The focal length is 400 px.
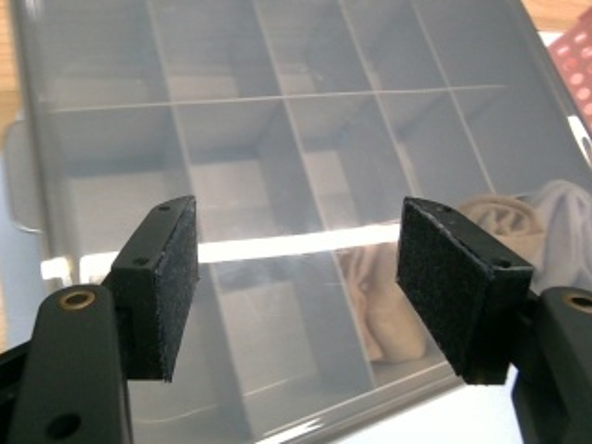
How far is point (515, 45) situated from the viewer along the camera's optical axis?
29.6 centimetres

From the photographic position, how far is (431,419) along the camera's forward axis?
0.843ft

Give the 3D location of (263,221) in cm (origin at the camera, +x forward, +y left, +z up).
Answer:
(24.8, 2.1, 0.1)

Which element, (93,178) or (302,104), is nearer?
(93,178)

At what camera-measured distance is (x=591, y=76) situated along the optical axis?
14.24 inches

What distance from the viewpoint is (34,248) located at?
7.99 inches

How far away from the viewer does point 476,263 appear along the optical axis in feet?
0.256

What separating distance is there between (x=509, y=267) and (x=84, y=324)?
0.073 meters

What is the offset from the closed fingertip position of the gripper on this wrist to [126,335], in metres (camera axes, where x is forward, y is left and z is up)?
(-0.040, 0.031, -0.019)

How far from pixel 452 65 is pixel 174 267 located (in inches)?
10.80

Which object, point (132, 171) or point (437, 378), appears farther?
point (132, 171)

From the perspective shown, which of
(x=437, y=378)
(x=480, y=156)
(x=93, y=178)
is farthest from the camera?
(x=480, y=156)

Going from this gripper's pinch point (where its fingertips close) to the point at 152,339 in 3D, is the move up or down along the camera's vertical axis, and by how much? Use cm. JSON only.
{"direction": "down", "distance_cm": 2.0}

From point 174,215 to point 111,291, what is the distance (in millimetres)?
27

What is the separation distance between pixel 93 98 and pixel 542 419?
247mm

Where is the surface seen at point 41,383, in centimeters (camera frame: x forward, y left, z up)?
(4.9, 3.3, -2.1)

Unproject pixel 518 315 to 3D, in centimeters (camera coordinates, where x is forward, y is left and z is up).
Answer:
(7.6, -4.0, -1.7)

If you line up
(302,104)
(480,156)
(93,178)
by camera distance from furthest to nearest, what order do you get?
(480,156), (302,104), (93,178)

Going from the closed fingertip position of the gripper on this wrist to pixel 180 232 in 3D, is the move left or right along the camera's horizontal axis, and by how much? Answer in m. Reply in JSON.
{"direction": "left", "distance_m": 0.026}

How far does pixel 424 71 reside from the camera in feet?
0.948

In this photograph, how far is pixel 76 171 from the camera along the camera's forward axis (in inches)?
8.46

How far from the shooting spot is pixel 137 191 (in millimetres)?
226

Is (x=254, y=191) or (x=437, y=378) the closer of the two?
(x=437, y=378)

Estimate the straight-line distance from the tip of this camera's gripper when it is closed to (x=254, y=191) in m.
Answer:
0.147

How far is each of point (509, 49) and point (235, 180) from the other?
0.215 metres

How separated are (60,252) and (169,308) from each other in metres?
0.080

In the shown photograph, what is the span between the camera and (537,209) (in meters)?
0.248
